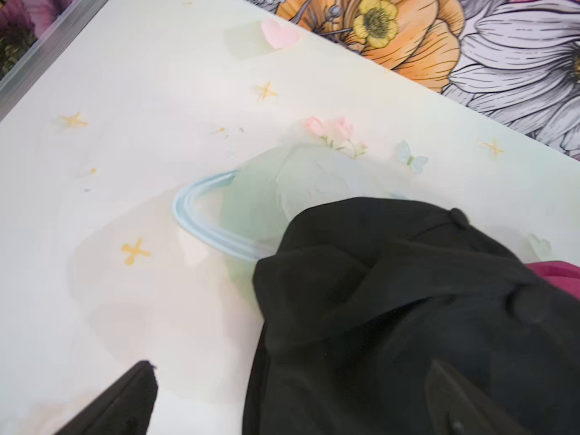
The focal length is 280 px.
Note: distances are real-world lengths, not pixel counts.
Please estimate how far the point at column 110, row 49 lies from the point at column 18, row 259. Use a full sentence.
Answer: The 3D distance between the point at column 110, row 49 and the point at column 18, row 259 comes to 225 mm.
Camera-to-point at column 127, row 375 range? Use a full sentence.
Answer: The distance from the camera to the point at column 127, row 375 comes out to 85 mm.
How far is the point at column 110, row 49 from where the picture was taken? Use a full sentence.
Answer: Along the camera's viewing axis, the point at column 110, row 49 is 317 mm out.
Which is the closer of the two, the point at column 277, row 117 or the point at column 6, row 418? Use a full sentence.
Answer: Between the point at column 277, row 117 and the point at column 6, row 418, the one more in the foreground is the point at column 6, row 418.
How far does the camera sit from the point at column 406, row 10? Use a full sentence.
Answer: From where the picture was taken, the point at column 406, row 10 is about 349 mm away.
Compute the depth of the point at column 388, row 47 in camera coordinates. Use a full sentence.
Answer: The distance from the camera to the point at column 388, row 47 is 396 mm.
